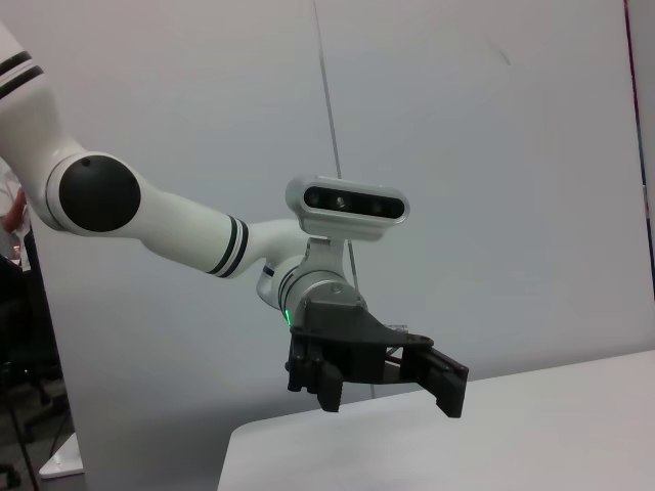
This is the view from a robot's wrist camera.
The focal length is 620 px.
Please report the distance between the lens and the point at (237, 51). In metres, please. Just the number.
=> 0.798
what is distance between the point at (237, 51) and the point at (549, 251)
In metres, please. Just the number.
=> 0.500
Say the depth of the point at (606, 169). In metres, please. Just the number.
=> 0.864
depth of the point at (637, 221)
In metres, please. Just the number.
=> 0.878
